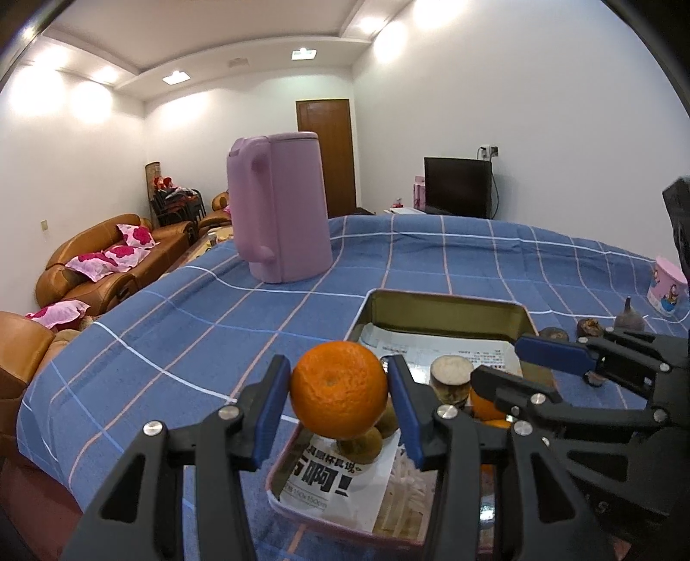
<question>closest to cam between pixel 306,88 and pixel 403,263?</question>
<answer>Pixel 403,263 is closest.</answer>
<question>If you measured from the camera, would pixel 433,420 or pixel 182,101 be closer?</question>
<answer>I'd say pixel 433,420.</answer>
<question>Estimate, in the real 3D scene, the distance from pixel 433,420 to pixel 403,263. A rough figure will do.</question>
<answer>I get 14 inches.</answer>
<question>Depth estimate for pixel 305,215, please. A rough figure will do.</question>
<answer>Roughly 14 inches from the viewpoint.</answer>
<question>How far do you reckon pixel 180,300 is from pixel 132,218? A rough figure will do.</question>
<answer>It's about 135 inches.</answer>
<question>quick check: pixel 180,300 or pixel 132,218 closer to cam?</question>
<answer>Pixel 180,300 is closer to the camera.</answer>
